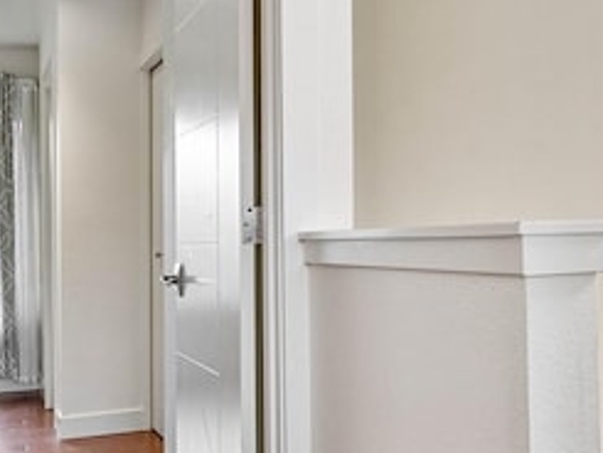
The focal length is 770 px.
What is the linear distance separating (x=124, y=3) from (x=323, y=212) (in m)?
3.31

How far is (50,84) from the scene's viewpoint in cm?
522

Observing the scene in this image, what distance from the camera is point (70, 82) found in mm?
4697

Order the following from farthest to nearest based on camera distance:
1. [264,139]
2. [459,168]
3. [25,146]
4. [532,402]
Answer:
[25,146] → [459,168] → [264,139] → [532,402]

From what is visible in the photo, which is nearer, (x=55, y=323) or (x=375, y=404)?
(x=375, y=404)

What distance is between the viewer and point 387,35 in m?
3.76

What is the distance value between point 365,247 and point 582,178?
3.53 ft

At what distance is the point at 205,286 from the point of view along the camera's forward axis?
2.38 meters

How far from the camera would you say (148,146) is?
15.8 ft

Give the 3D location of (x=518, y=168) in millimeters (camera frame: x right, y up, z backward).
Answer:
(792, 210, -2718)

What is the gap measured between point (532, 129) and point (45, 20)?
143 inches

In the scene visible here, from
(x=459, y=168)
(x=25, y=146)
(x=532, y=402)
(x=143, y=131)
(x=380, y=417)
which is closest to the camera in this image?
(x=532, y=402)

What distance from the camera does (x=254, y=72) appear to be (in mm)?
2035

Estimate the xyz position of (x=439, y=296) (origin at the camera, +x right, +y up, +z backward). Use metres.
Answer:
(0.25, -0.13, -1.37)

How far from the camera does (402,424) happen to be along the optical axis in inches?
58.4

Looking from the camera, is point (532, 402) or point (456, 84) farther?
point (456, 84)

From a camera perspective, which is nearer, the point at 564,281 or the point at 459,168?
the point at 564,281

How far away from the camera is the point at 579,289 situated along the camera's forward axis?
3.73ft

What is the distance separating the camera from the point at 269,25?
1937 mm

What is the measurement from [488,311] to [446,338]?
0.15 meters

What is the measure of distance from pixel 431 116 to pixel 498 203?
2.19 ft

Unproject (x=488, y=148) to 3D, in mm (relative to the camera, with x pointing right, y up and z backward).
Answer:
(730, 299, -2914)

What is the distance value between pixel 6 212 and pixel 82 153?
155 cm
